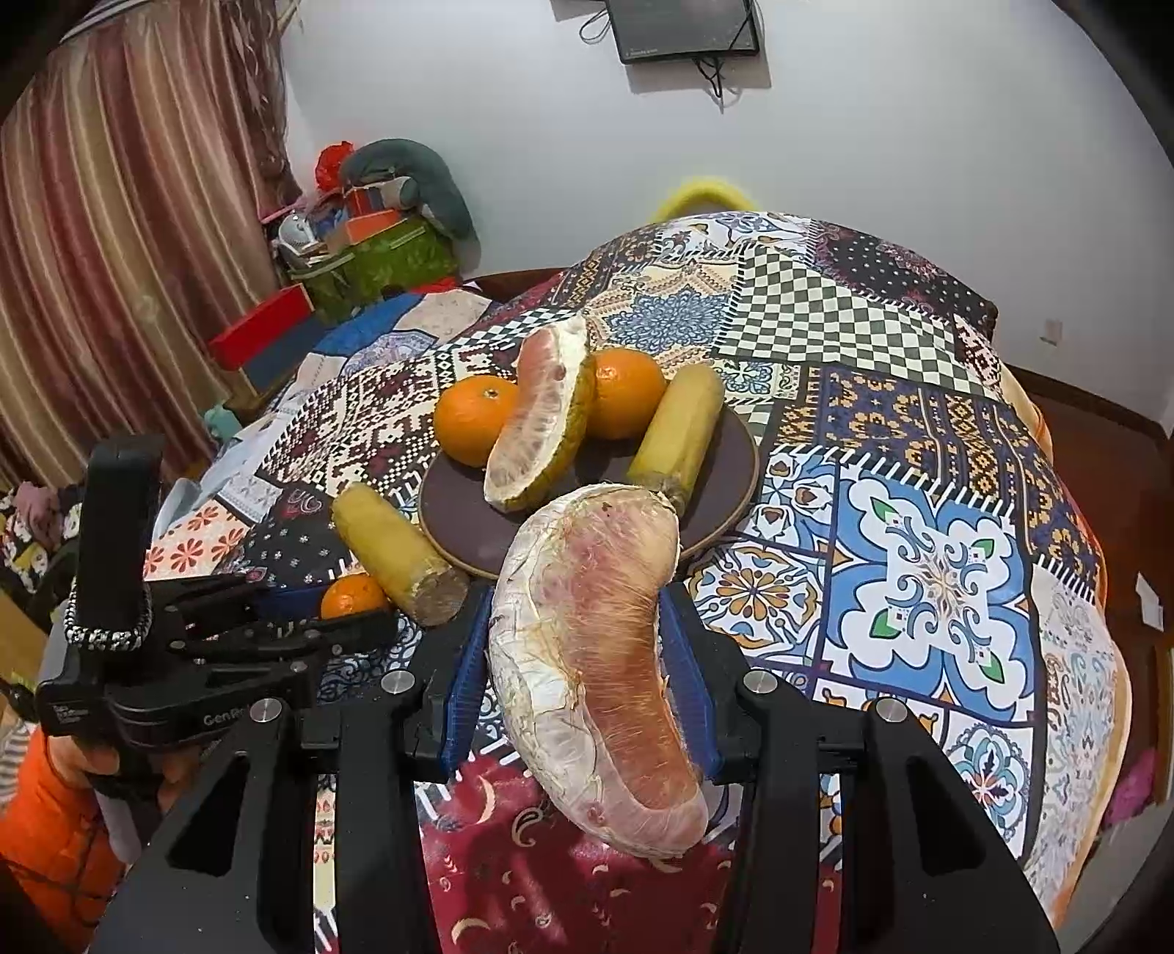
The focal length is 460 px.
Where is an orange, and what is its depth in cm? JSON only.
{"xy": [470, 412], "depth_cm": 26.1}
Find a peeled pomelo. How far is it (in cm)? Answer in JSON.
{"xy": [572, 624], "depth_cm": 10.5}
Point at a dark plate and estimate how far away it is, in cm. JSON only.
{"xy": [475, 538], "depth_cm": 23.2}
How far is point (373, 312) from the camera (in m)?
0.99
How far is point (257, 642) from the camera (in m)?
0.14
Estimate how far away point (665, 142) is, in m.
1.04
